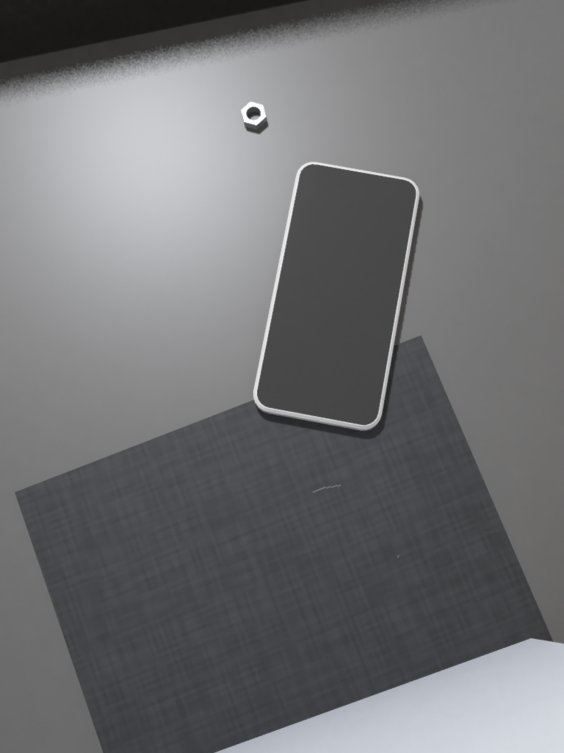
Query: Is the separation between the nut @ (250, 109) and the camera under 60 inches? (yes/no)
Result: yes
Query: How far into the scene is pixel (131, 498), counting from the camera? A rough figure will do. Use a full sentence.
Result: Relative to the camera, pixel (131, 498) sits at a depth of 23 inches.
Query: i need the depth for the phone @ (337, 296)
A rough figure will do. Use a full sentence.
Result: The camera's distance to the phone @ (337, 296) comes out to 23 inches.
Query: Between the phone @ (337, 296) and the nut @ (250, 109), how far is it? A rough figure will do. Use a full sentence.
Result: The 3D distance between the nut @ (250, 109) and the phone @ (337, 296) comes to 5 inches.
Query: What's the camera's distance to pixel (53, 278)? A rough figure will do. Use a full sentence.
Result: The depth of pixel (53, 278) is 24 inches.
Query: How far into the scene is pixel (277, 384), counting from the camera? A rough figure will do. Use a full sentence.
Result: The camera is separated from pixel (277, 384) by 23 inches.
